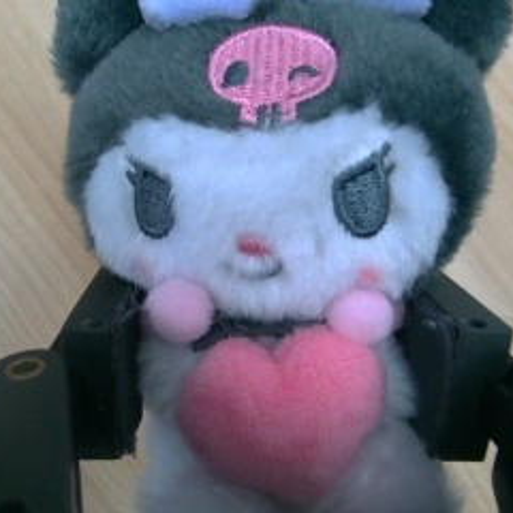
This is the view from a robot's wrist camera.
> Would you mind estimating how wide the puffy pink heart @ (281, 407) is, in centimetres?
2.8 centimetres or so.
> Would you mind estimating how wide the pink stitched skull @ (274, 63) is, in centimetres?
1.5 centimetres or so.
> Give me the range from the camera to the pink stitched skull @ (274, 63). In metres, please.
0.069 metres from the camera.
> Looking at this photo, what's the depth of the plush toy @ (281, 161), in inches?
It's about 2.8 inches away.
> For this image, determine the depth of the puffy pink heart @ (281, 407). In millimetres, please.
72 millimetres, roughly.
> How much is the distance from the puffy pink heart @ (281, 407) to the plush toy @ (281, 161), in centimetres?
Close to 3.8 centimetres.
